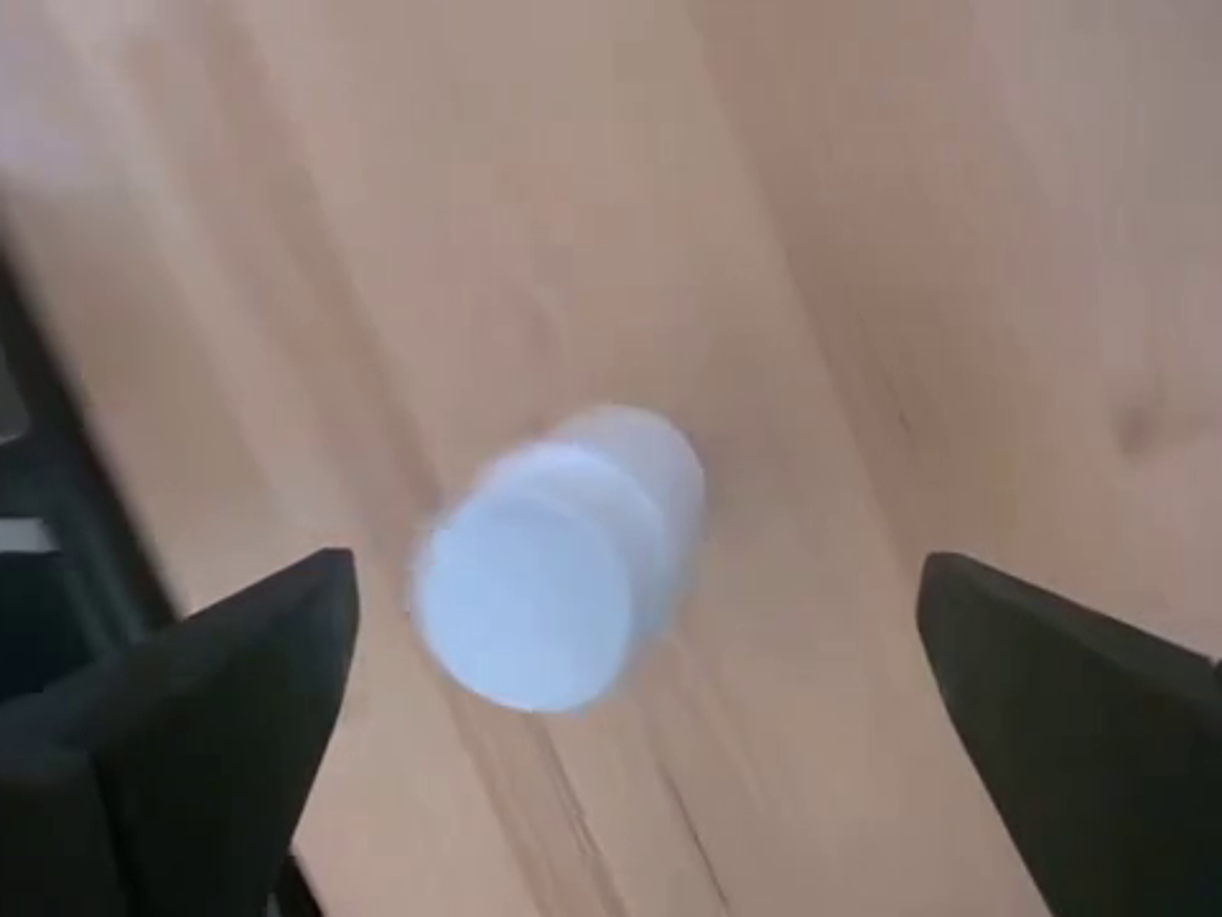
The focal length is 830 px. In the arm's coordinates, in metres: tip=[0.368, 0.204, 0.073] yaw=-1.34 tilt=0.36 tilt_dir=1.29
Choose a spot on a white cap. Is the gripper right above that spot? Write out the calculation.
White cap: at (553, 559)
Where the gripper would land: (734, 478)
Error right in the picture ≈ -0.017 m
Error up in the picture ≈ 0.001 m
Picture right, in the arm's axes = (cos(yaw), sin(yaw)) = (cos(-1.34), sin(-1.34)) = (0.229, -0.973)
Picture up, in the arm's axes = (-sin(yaw), cos(yaw)) = (0.973, 0.229)
Move = error right * picture right + error up * picture up = -0.017 * (0.229, -0.973) + 0.001 * (0.973, 0.229) = (-0.003, 0.017) m
Target = tip + move = (0.368, 0.204) + (-0.003, 0.017) = (0.365, 0.221) m
Distance to move = sqrt((-0.003)^2 + 0.017^2) = 0.017 m
Lined up (within 0.02 m)? 0.017 < 0.02, so yes
